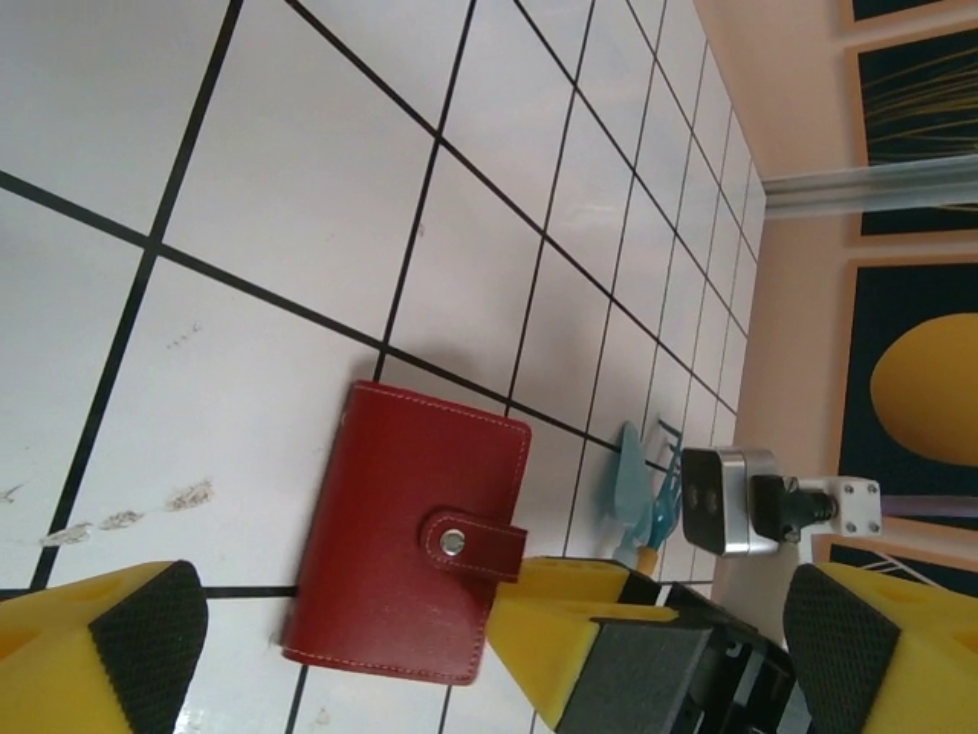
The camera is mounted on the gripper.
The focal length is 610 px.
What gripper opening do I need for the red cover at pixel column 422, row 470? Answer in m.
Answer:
About 0.079 metres.
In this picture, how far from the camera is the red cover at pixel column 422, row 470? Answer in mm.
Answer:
About 233 millimetres.
